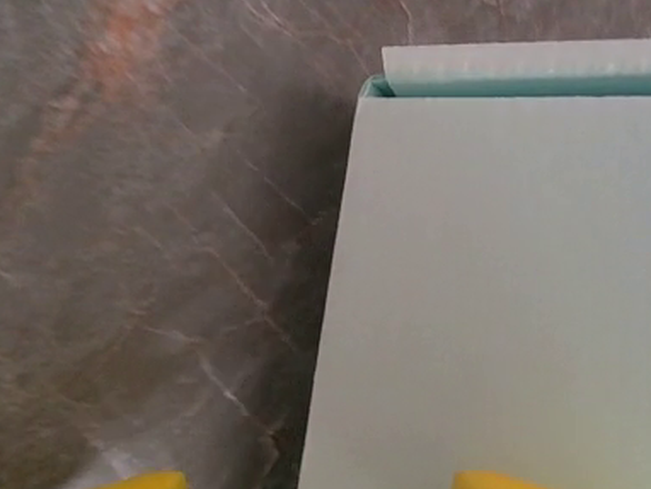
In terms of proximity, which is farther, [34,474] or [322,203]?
[322,203]

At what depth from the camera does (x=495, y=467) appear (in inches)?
3.77

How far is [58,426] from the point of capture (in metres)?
0.098

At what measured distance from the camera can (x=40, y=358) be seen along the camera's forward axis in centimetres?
9.6

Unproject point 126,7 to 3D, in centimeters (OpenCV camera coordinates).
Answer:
(-3.0, -3.6, 10.2)

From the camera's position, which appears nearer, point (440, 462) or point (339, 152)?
point (440, 462)

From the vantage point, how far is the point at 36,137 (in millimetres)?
95

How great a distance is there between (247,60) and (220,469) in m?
0.071

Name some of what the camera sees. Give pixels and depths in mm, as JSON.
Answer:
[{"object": "flat box panel", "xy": [592, 302], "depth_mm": 96}]

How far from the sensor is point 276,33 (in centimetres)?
11.9

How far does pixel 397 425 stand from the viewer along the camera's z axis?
0.102 meters

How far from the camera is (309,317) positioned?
0.416ft

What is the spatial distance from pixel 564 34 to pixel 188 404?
0.133 m

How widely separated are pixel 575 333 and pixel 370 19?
73mm

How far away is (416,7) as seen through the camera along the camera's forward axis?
14.1cm

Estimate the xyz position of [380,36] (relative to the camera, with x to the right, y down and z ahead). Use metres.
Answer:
(0.011, -0.042, 0.135)

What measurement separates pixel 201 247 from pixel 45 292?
26 millimetres
